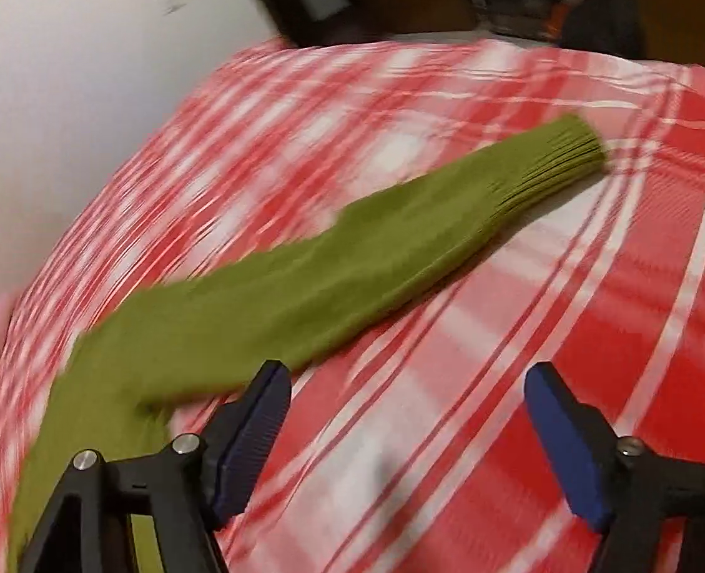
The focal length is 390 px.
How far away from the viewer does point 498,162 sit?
199mm

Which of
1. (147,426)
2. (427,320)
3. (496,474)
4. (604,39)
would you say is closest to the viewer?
(496,474)

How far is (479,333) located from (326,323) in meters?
0.095

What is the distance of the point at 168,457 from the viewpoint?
0.245ft

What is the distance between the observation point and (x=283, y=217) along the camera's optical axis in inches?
13.08

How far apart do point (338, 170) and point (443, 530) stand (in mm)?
289

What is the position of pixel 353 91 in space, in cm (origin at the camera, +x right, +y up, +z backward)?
(-0.4, 23.9, -43.1)

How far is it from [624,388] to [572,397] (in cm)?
3.0

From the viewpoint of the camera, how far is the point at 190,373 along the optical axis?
0.261 metres

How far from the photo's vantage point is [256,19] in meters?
1.830

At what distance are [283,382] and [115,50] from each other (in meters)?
2.277

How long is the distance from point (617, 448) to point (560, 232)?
111 mm

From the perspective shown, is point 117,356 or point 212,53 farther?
point 212,53

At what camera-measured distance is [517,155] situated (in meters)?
0.188

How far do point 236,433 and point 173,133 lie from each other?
1.000 metres

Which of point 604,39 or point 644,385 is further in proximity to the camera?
point 604,39

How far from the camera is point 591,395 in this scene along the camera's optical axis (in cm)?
10.4

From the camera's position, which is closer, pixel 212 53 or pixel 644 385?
pixel 644 385

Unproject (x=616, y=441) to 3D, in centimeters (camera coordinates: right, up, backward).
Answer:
(5.9, -3.7, -6.7)

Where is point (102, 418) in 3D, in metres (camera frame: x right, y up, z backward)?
(-0.247, -0.130, -0.300)

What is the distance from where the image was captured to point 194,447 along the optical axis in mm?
77

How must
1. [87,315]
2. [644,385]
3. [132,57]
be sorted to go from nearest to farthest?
[644,385]
[87,315]
[132,57]

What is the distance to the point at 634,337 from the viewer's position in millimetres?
102
